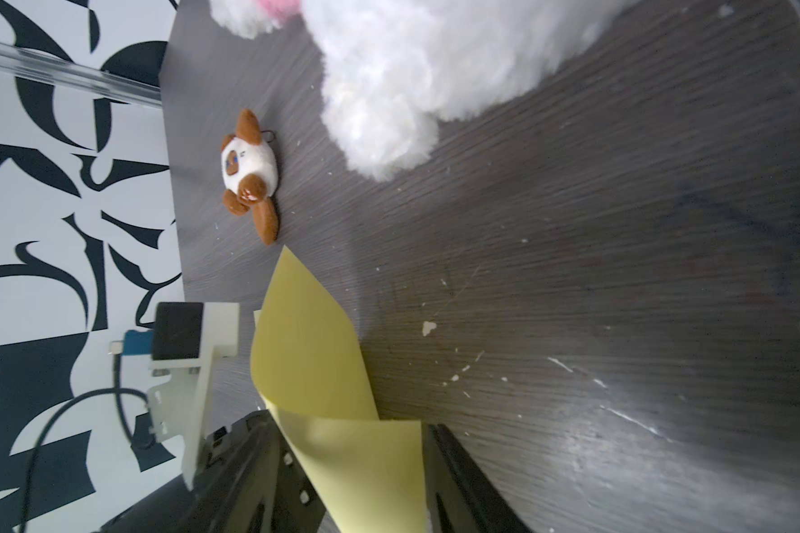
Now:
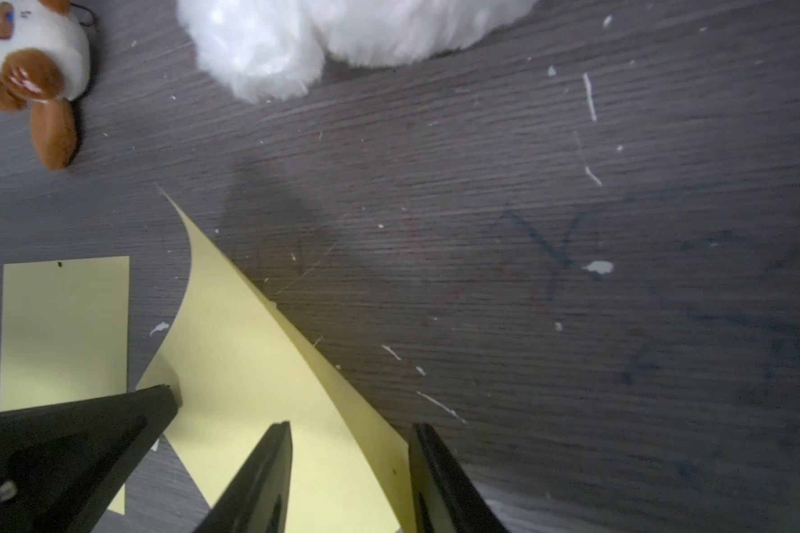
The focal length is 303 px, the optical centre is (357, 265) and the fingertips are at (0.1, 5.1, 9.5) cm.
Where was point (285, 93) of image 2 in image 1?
[412, 164]
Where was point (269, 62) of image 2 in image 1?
[396, 149]
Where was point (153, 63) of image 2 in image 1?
[312, 153]
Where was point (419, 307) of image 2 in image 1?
[586, 317]
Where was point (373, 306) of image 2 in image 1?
[531, 319]
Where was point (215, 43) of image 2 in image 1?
[357, 152]
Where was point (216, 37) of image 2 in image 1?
[357, 147]
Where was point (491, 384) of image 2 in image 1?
[701, 399]
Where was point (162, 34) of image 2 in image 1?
[314, 130]
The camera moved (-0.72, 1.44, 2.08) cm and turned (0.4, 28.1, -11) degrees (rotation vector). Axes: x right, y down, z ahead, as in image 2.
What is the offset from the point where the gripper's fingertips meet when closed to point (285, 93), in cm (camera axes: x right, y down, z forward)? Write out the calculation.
Match in image 1: (412, 164)
Lens distortion: small
Corrected for the turn = (412, 164) rotated by (-0.4, -28.1, 11) degrees = (280, 163)
Disparity in y = 163 - 93 = 70 px
Pixels from centre = 163 - 265 = -102 px
Depth = (focal length * move down - pixels from centre * move ahead) / disparity = (303 * 1.44 - (-102) * 2.08) / 70 = (436.32 - (-212.16)) / 70 = 648.48 / 70 = 9.3 cm
Right of the camera ~ -2.2 cm
Down from the camera ~ -4.9 cm
From the fingertips = (right, down, depth) - fingertips = (-2.2, -4.9, 9.3) - (0.1, 5.1, 9.5) = (-2.3, -10.0, -0.2) cm
Between the fingers? no
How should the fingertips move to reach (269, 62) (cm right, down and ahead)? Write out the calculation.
Match in image 1: (396, 149)
Lens distortion: small
Corrected for the turn = (396, 149) rotated by (-0.4, -28.1, 11) degrees = (266, 142)
Disparity in y = 142 - 62 = 80 px
Pixels from centre = 142 - 265 = -123 px
Depth = (focal length * move down - pixels from centre * move ahead) / disparity = (303 * 1.44 - (-123) * 2.08) / 80 = (436.32 - (-255.84)) / 80 = 692.16 / 80 = 8.7 cm
Right of the camera ~ -2.5 cm
Down from the camera ~ -5.4 cm
From the fingertips = (right, down, depth) - fingertips = (-2.5, -5.4, 8.7) - (0.1, 5.1, 9.5) = (-2.6, -10.5, -0.8) cm
Between the fingers? no
